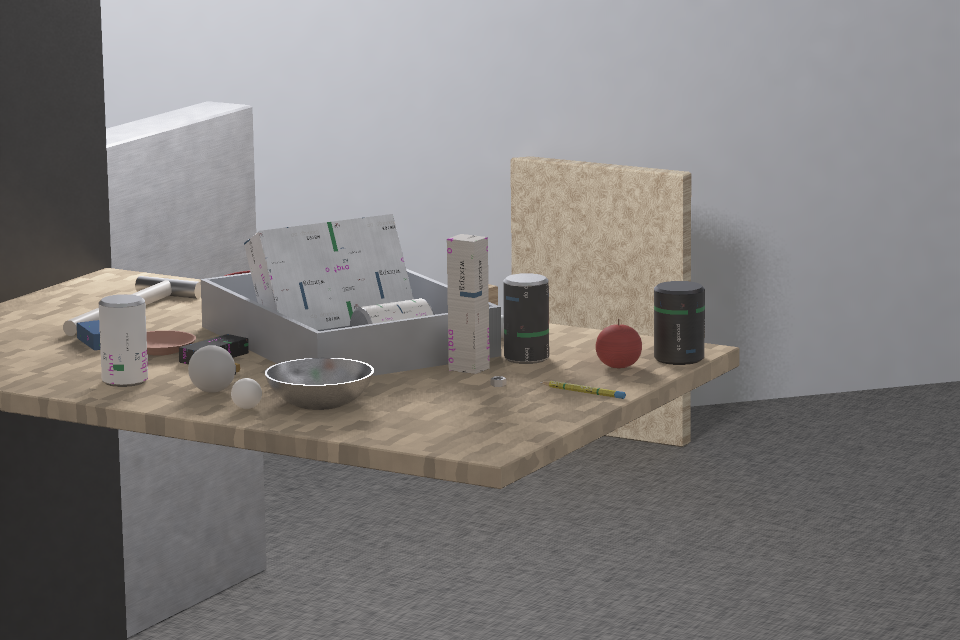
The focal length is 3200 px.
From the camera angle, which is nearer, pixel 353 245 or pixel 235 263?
pixel 353 245

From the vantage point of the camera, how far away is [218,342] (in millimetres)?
4715

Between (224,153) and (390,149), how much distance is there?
1.140m

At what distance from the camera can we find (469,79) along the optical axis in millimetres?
7329

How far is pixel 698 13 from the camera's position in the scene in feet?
24.464

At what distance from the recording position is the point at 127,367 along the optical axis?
14.953 feet

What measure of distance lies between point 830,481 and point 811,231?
83.1 cm

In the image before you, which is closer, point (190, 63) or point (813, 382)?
point (190, 63)

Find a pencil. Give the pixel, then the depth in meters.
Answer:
[585, 389], 4.497 meters

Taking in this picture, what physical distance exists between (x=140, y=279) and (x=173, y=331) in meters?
0.337

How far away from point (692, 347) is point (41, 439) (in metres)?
1.179

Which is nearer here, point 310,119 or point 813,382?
point 310,119

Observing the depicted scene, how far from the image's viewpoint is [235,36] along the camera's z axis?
23.444 ft

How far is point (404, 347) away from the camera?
4625mm

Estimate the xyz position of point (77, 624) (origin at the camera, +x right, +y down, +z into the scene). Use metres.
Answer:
(-0.673, 0.509, 5.351)

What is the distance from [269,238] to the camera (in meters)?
4.753

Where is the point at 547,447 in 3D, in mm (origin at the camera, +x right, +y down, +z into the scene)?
(90, 169, 4255)

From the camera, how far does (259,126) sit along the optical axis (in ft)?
23.651

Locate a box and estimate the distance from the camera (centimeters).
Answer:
(328, 269), 478.1 centimeters
